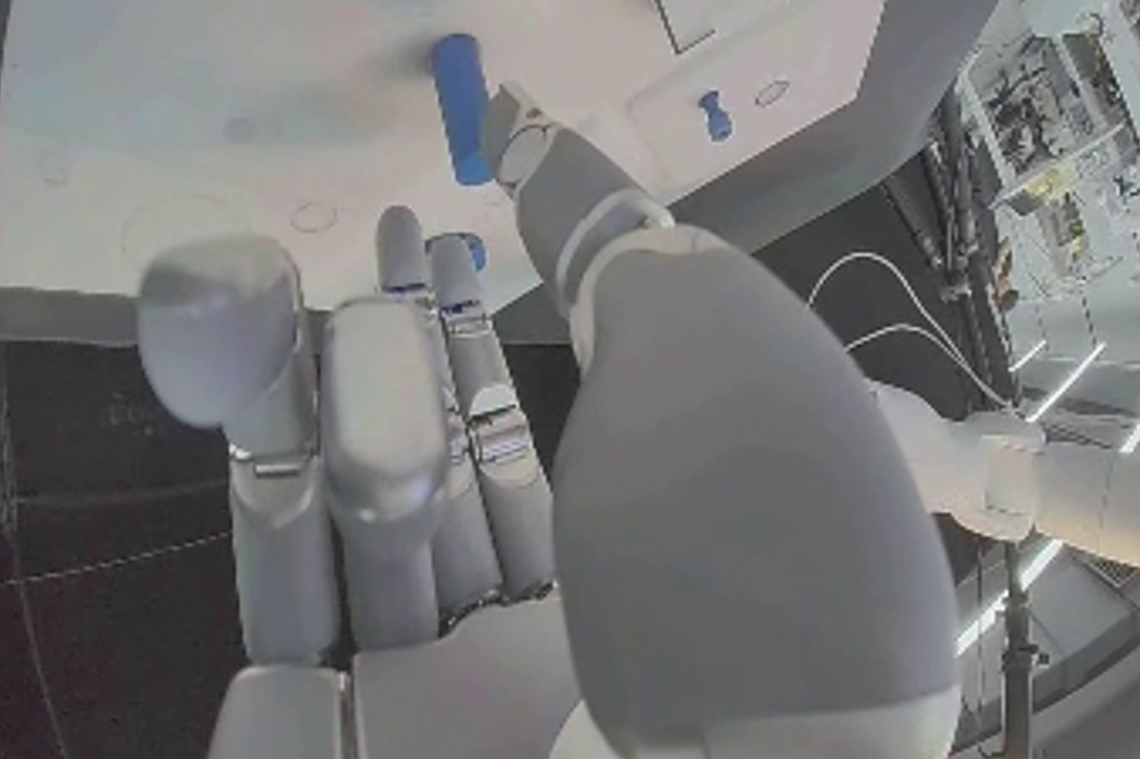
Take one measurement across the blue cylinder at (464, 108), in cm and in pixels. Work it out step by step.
True size ≈ 4.4 cm
Edge pixels: (451, 35), (479, 184)
Size in the image = √((479 − 451)² + (184 − 35)²) = 152 px
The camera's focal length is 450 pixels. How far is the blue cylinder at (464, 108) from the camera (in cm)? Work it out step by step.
Depth = focal length × true size / size in the image = 450 × 4.4 / 152 = 13.0 cm
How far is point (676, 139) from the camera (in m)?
0.26
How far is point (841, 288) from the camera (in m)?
0.68
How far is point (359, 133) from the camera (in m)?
0.16
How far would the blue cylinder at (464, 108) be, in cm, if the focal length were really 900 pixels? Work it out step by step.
Depth = focal length × true size / size in the image = 900 × 4.4 / 152 = 26.1 cm
